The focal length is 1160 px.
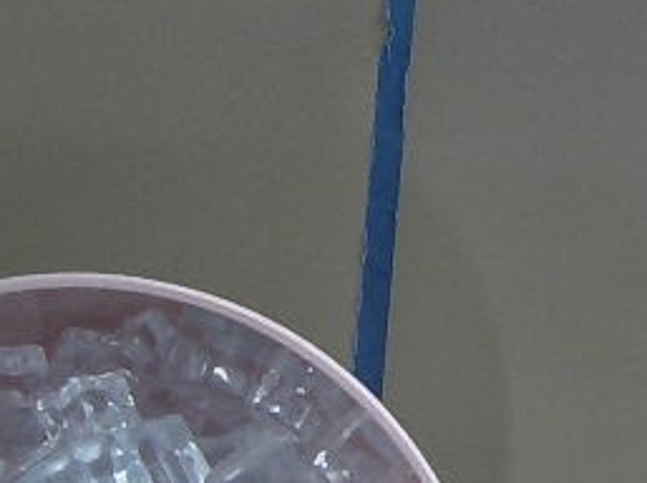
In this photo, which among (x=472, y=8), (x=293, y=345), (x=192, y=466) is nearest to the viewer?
(x=293, y=345)

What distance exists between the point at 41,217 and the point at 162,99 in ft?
0.18

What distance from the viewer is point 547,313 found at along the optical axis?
371mm

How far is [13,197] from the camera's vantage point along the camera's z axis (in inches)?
15.44

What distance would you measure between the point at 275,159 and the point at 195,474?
0.11 meters

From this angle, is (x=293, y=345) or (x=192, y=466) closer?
(x=293, y=345)

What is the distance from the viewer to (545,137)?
36.9 centimetres

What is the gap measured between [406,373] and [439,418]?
0.02 metres

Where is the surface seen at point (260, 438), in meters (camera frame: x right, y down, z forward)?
(-0.016, 0.052, 0.321)

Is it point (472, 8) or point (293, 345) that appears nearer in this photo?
point (293, 345)

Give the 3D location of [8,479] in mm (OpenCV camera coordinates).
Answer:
(-85, 64, 339)

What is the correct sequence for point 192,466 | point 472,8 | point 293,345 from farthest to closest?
point 472,8 > point 192,466 > point 293,345

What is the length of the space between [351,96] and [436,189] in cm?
4.1

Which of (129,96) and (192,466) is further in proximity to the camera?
(129,96)

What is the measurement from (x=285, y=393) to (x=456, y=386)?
0.08m

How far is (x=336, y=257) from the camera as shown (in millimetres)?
379

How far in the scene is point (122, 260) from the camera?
0.39 m

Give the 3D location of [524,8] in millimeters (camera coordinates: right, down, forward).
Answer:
(65, -75, 368)

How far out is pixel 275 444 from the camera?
0.32 metres

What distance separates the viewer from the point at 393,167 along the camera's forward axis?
37.6 cm

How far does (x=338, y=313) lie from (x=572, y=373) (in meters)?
0.08

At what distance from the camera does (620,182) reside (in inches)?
14.42

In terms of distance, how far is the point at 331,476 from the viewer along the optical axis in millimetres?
321
